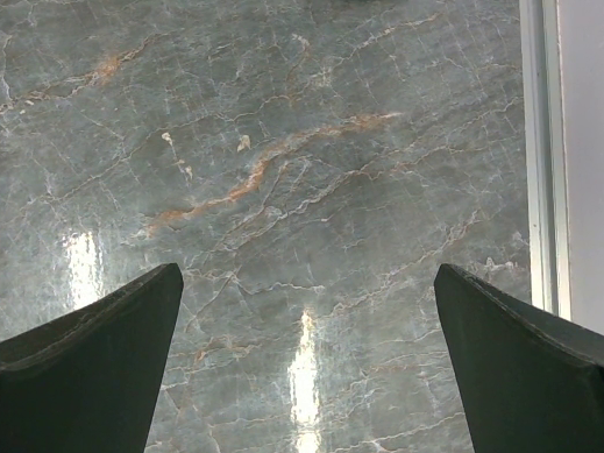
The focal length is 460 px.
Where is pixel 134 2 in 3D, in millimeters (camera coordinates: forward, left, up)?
(280, 105, 140)

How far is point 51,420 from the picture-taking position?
0.079 metres

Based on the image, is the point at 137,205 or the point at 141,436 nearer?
the point at 141,436

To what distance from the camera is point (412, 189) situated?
0.291 metres

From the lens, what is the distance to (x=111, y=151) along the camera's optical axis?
0.926 ft

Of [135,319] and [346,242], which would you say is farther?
[346,242]

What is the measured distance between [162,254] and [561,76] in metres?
0.297

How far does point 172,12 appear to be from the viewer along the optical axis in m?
0.281

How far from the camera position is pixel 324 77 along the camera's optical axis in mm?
287

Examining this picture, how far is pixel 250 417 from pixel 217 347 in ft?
0.162

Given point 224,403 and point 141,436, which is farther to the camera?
point 224,403

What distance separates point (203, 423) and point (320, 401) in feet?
0.246

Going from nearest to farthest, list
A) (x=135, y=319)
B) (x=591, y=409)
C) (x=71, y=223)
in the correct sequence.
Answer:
(x=591, y=409) < (x=135, y=319) < (x=71, y=223)

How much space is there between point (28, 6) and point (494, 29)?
0.295 meters

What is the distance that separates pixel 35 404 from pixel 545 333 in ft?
0.302

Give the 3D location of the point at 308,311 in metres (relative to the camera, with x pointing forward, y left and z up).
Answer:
(0.290, -0.005, -0.054)

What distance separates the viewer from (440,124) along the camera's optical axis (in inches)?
11.45

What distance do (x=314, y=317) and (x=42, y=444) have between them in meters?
0.221

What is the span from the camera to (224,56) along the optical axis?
0.930ft

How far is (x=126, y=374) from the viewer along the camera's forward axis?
0.109 m

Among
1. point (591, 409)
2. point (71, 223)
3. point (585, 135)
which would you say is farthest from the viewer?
point (585, 135)

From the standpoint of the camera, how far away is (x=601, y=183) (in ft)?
0.969

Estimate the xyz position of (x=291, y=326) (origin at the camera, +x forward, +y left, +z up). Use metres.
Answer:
(0.290, 0.006, -0.063)
